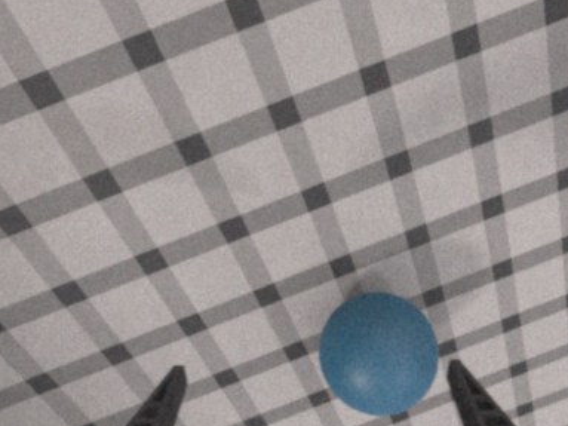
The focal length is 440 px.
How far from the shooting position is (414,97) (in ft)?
0.70

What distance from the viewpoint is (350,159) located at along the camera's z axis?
0.737 ft

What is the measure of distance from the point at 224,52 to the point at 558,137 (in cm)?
18.0

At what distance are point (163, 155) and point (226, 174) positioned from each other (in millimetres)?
30

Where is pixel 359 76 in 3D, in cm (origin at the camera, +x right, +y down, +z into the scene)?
(3.6, -6.4, 20.8)

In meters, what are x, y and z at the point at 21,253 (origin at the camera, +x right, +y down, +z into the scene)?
(-0.128, 0.020, 0.228)

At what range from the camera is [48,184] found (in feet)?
0.71

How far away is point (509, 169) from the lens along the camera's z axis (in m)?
0.24

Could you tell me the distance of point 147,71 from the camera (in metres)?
0.20

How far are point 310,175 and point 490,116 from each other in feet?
0.32

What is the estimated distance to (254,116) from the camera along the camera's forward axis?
0.21m

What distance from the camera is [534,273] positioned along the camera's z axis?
0.879 feet

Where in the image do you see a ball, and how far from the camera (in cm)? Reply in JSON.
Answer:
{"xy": [378, 354], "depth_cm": 20.6}

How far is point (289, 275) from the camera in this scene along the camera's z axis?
9.82 inches
